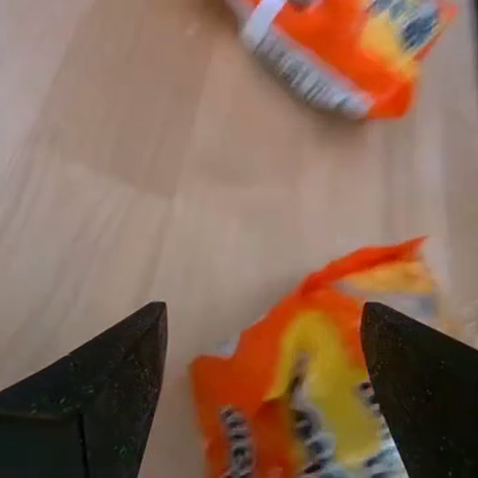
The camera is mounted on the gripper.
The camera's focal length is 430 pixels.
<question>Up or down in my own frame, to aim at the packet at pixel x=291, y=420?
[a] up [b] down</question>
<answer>b</answer>
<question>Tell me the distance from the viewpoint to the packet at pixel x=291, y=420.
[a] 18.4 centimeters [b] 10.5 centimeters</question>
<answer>b</answer>
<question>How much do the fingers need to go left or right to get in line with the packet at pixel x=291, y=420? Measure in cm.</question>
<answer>0.7 centimeters to the right</answer>
